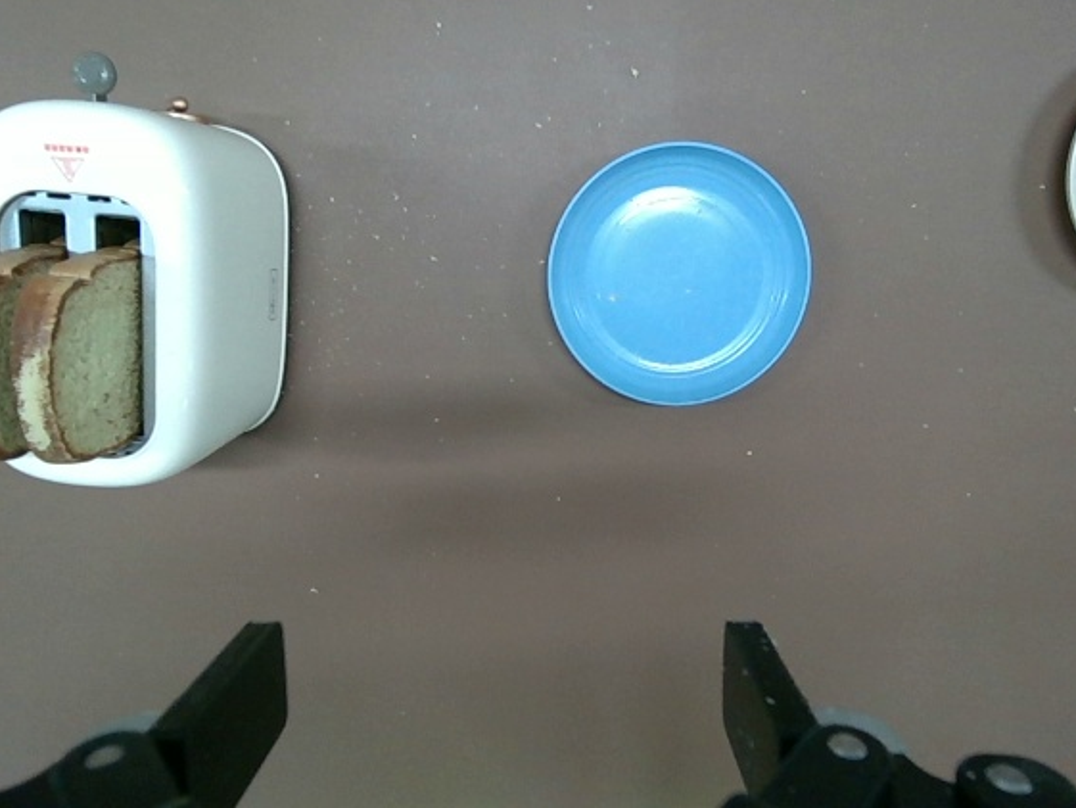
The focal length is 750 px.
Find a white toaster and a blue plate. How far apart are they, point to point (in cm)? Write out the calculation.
White toaster: pixel (85, 173), depth ≈ 40.2 cm
Blue plate: pixel (678, 256), depth ≈ 57.0 cm
Difference across the image ≈ 35.1 cm
Depth difference = 57.0 − 40.2 = 16.8 cm
Total distance = √(difference across the image² + depth difference²) = √(35.1² + 16.8²) = 38.9 cm
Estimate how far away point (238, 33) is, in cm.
54.1
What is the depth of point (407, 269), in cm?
57.5
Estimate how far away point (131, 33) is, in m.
0.539
